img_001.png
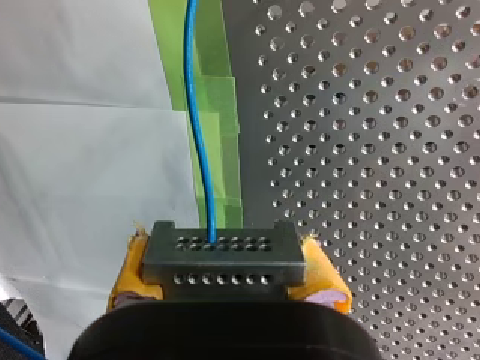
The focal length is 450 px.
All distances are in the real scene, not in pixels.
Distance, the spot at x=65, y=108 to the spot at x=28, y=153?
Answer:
about 76 millimeters
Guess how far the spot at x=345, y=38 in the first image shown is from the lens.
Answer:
about 297 millimeters
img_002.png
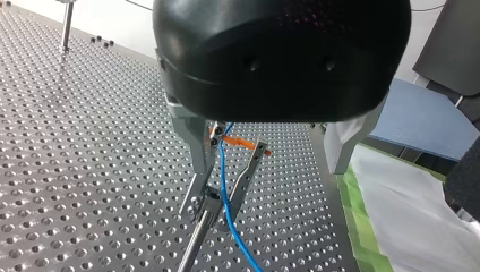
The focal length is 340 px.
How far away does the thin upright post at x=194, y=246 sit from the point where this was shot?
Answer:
about 214 millimeters
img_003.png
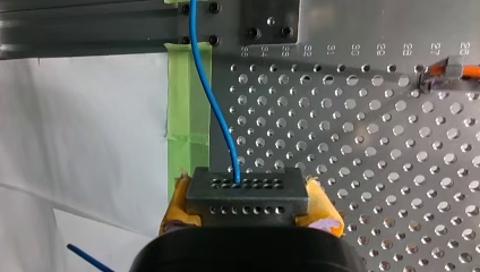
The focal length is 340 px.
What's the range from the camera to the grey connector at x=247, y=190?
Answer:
about 117 millimeters
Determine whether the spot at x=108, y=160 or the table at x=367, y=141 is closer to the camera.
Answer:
the table at x=367, y=141
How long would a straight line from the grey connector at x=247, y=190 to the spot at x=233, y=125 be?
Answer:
about 225 millimeters
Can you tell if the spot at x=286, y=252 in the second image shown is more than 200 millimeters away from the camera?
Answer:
yes
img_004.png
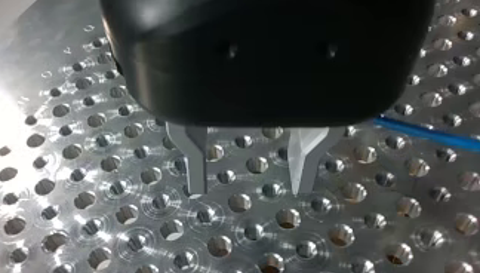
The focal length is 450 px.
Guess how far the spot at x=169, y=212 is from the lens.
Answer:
about 176 millimeters
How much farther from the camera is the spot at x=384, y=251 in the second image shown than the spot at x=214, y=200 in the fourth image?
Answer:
271 millimeters
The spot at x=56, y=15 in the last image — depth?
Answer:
about 266 millimeters
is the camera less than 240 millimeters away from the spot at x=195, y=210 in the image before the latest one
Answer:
yes
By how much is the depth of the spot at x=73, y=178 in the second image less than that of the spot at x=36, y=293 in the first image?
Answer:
215 millimeters
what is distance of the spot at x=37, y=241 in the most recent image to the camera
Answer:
about 170 millimeters
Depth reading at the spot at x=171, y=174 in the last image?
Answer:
about 188 millimeters
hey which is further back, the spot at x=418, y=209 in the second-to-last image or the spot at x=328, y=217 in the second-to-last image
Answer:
the spot at x=418, y=209 in the second-to-last image
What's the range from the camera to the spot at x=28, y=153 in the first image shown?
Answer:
about 416 millimeters
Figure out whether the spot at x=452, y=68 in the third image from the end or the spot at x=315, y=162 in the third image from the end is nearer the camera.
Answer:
the spot at x=315, y=162 in the third image from the end
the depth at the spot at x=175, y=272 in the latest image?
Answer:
about 160 millimeters
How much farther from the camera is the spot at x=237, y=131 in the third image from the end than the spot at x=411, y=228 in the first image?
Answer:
252 millimeters
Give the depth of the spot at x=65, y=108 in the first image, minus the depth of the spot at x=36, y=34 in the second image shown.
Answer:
-291 millimeters
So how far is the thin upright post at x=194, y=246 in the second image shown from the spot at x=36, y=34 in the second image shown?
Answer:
about 646 millimeters
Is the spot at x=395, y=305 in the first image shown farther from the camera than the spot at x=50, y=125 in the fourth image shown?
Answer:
yes
